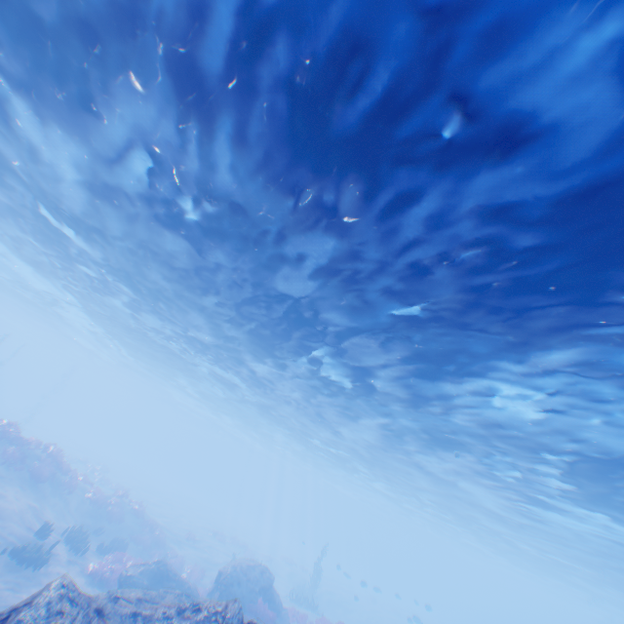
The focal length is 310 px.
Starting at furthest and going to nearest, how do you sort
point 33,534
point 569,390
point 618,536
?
point 618,536 > point 33,534 > point 569,390

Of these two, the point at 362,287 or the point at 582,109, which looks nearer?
the point at 582,109

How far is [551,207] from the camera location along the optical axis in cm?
600

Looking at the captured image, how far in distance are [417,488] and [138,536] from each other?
2630 cm

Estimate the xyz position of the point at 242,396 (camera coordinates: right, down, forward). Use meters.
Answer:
(-7.22, 8.73, 32.31)

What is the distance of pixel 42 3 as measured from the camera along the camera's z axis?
22.7 ft

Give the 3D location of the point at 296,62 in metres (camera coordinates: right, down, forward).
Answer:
(-0.28, -4.64, 5.81)

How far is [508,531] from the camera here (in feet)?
104

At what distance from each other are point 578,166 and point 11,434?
2870 cm

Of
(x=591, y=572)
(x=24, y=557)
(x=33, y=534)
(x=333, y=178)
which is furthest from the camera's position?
(x=591, y=572)

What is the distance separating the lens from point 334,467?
4600 centimetres

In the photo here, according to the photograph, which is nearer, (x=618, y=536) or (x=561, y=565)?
(x=618, y=536)

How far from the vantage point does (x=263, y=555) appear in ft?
122

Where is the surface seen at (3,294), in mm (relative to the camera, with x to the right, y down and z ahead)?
(-43766, -2420, 44250)

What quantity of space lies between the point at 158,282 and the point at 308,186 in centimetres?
1243

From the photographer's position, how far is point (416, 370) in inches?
516

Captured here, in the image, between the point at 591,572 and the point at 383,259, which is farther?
the point at 591,572

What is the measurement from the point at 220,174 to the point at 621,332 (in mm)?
11092

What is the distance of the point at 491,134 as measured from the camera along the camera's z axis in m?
5.45

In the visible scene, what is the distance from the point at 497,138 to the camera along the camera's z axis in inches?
215

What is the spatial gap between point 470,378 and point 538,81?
981 centimetres

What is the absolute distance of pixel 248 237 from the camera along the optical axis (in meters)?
10.6

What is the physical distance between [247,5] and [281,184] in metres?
3.45
